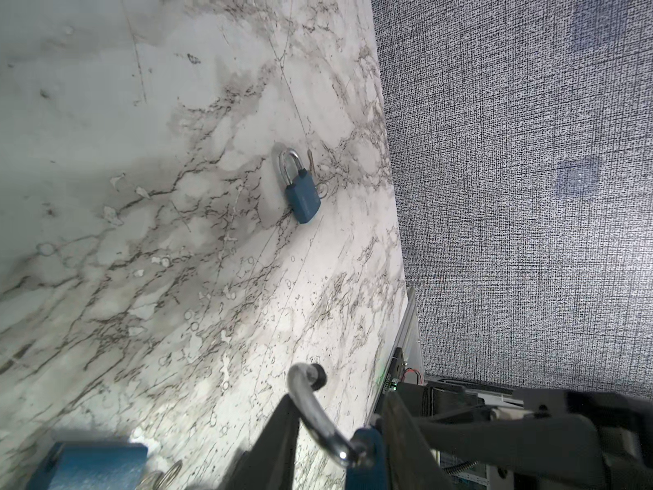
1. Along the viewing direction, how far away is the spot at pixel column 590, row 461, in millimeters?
~89 millimeters
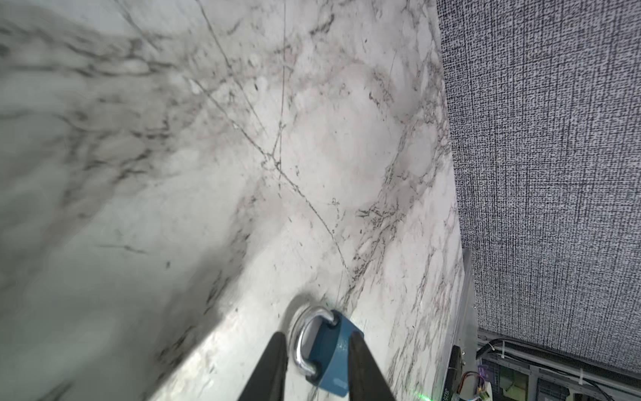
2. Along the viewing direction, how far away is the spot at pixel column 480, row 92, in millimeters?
~415 millimeters
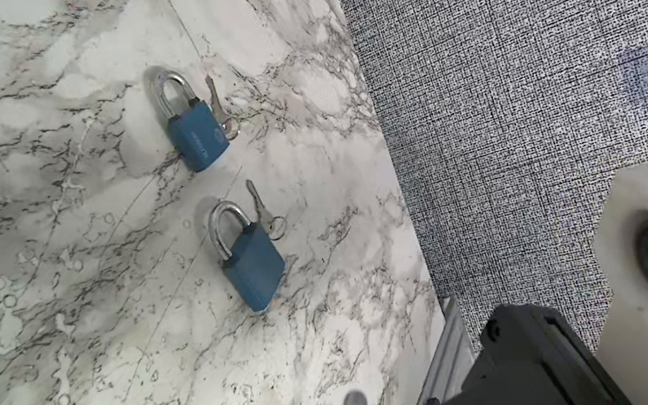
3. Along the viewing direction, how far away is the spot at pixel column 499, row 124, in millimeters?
~649 millimeters
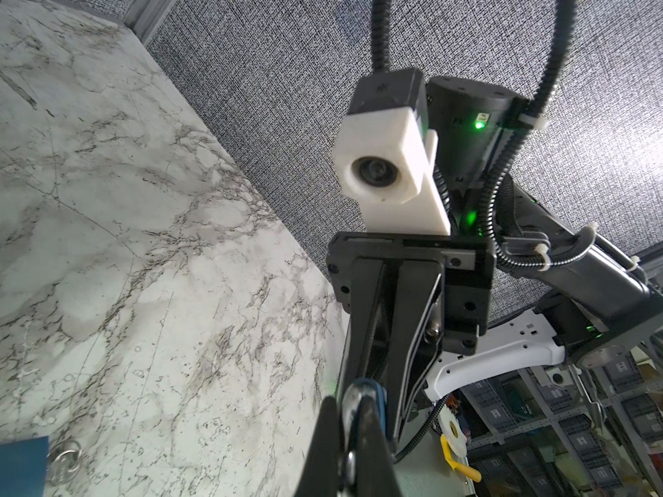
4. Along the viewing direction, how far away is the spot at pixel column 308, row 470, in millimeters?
~62 millimeters
